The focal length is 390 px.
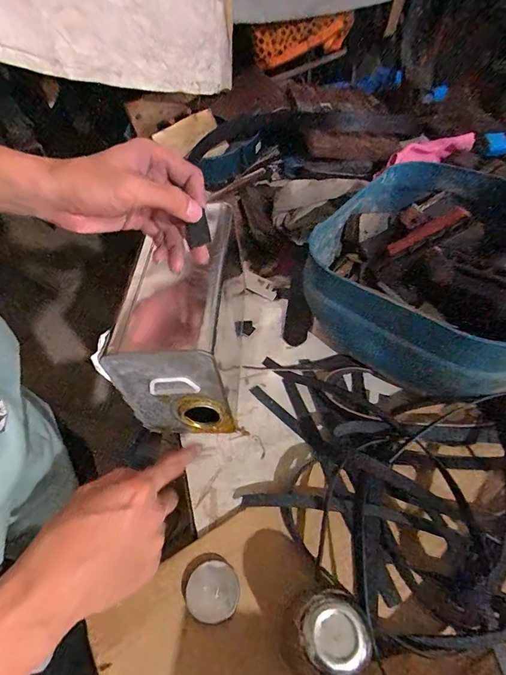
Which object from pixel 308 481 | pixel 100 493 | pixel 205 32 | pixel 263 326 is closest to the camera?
pixel 100 493

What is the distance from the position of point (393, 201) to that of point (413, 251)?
78 mm

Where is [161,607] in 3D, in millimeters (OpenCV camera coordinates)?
(-83, 245, 352)

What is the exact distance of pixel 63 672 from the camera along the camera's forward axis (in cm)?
49.2

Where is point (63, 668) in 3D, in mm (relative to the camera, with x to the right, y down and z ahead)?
(-241, 422, 495)

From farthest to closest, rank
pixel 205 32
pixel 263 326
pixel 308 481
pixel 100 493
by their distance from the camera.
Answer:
pixel 205 32 → pixel 263 326 → pixel 308 481 → pixel 100 493

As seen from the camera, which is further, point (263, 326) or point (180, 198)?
point (263, 326)

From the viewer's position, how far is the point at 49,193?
308 millimetres

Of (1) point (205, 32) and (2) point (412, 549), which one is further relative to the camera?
(1) point (205, 32)

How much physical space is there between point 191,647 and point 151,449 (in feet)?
0.65

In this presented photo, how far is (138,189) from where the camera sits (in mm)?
313

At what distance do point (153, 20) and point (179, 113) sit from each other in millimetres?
161

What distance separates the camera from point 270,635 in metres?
0.34

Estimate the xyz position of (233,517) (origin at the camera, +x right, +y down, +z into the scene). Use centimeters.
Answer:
(-2.0, 18.3, 39.5)

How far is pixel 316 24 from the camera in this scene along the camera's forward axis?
2.813 feet

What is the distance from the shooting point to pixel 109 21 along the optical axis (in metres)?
0.69

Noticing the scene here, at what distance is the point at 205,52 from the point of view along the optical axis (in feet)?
2.61

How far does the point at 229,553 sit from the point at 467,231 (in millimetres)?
479

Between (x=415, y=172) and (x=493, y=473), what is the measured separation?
383mm

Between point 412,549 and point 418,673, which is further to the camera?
point 412,549

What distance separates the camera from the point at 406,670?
12.49 inches

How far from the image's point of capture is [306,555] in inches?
14.59

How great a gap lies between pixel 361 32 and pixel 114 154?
0.83 meters
